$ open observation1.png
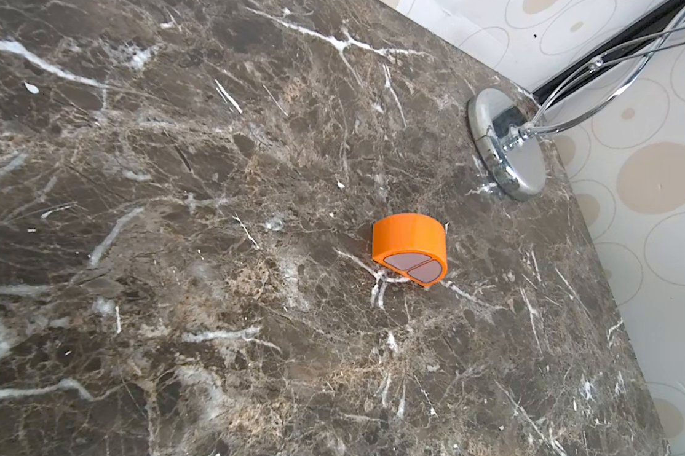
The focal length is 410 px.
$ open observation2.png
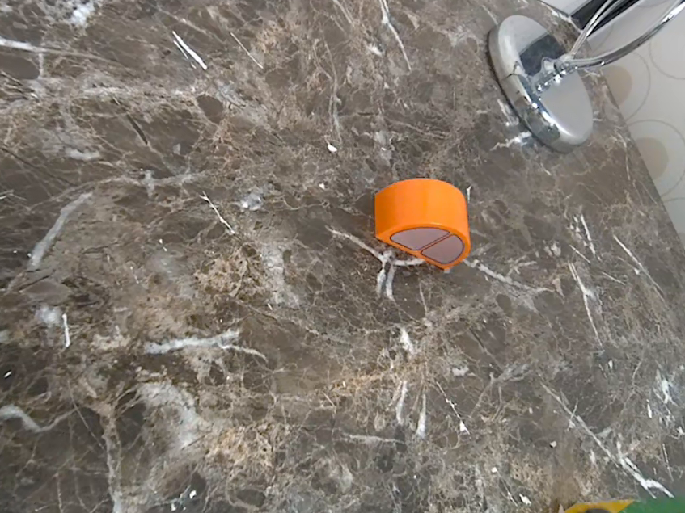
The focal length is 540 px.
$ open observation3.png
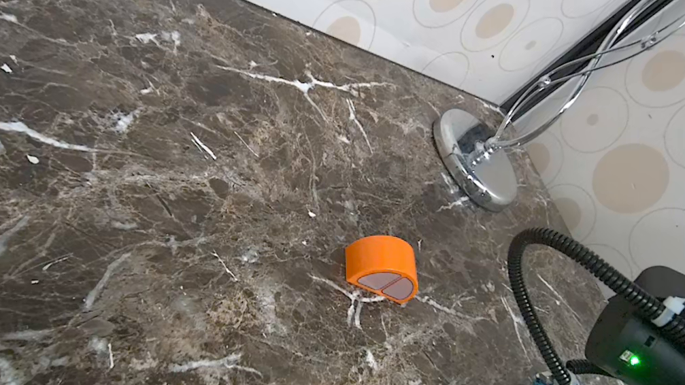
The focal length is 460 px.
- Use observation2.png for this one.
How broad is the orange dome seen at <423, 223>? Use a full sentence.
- The span of the orange dome seen at <423, 223> from edge to edge is 5.7cm.
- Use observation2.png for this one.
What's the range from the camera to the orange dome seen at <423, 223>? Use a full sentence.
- The orange dome seen at <423, 223> sits 32.5cm from the camera.
